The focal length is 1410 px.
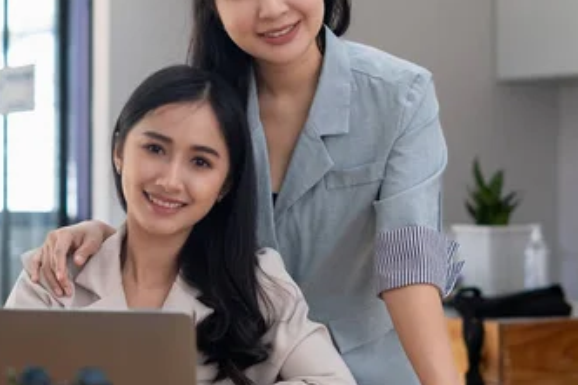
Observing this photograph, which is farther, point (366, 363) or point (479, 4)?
point (479, 4)

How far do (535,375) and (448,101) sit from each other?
132 cm

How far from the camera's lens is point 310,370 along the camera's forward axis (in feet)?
6.07

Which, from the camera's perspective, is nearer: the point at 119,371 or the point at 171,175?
the point at 119,371

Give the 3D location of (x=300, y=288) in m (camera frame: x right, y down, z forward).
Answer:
(0.02, 0.15, 2.14)

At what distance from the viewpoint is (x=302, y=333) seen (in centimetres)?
189

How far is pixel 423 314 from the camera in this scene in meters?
1.95

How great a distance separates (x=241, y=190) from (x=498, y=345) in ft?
6.21

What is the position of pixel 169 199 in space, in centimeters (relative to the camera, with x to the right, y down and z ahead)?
(-16, 1, 186)

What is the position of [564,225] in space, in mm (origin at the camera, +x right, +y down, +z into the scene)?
(979, 118, 4982)

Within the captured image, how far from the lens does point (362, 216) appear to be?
212cm

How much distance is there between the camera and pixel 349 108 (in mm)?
2104

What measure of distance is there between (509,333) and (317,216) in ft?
5.57

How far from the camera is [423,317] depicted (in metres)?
1.95

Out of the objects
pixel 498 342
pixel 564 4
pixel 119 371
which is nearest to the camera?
pixel 119 371

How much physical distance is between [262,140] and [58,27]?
268 centimetres

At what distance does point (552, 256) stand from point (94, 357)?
3893 millimetres

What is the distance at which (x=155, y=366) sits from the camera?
1254 mm

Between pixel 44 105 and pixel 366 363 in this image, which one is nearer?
pixel 366 363

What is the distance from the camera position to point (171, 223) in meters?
1.86

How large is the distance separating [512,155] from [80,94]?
1.51m

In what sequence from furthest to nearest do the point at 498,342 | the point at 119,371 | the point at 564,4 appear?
the point at 564,4
the point at 498,342
the point at 119,371

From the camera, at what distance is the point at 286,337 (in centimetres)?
189
